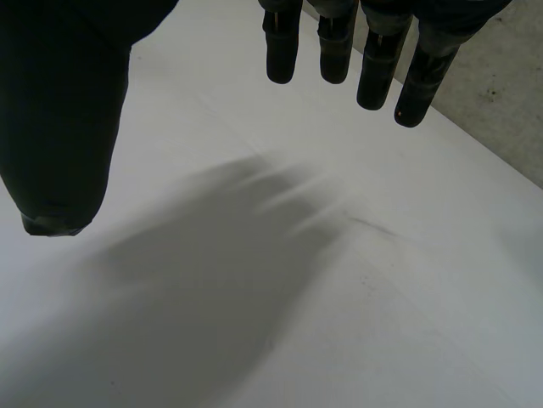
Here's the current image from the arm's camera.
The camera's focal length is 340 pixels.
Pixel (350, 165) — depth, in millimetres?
306 mm
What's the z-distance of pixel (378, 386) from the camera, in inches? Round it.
6 in
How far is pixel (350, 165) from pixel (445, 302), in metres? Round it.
0.14 m
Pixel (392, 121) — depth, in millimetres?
451 mm
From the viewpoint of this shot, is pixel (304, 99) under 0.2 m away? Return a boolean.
false
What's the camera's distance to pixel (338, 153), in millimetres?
313 mm
